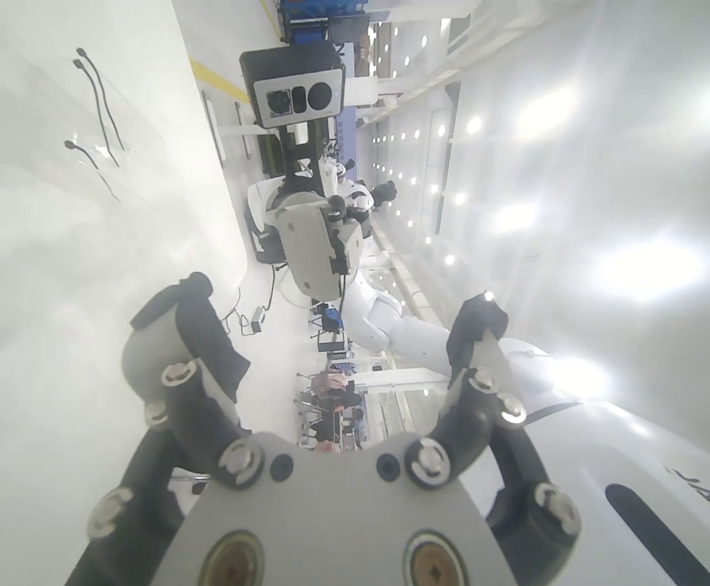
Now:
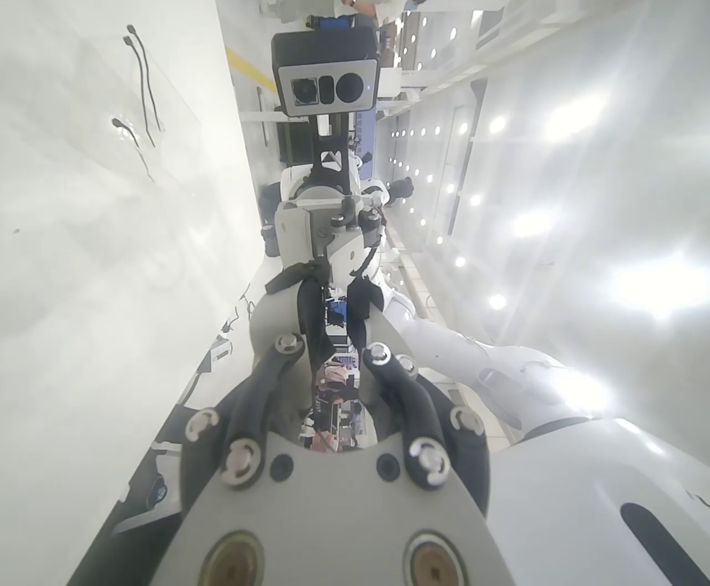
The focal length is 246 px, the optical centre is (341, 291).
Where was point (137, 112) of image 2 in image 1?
[97, 133]
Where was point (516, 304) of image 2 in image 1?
[507, 297]
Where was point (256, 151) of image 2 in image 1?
[239, 165]
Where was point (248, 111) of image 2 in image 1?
[228, 125]
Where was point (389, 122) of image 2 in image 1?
[370, 129]
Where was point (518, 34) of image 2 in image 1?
[486, 38]
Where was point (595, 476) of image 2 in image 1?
[579, 460]
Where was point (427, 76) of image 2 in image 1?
[402, 83]
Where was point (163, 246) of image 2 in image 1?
[135, 264]
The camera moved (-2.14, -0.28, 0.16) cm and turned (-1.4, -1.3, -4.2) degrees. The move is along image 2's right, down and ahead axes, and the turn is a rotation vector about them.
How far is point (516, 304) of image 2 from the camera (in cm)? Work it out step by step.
Same point in image 1: (507, 297)
Lens distortion: small
With the camera's turn undone = (507, 297) rotated by (1.4, 1.3, 4.2) degrees = (514, 304)
Parallax in x = 514 - 516 = -2 px, too small to triangulate
Estimated depth ≈ 428.3 cm
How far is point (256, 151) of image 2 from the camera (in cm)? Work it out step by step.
Same point in image 1: (239, 165)
Lens distortion: small
With the camera's turn undone = (239, 165) rotated by (1.4, 1.3, 4.2) degrees = (254, 151)
Parallax in x = 254 - 256 = -2 px, too small to triangulate
Estimated depth ≈ 231.2 cm
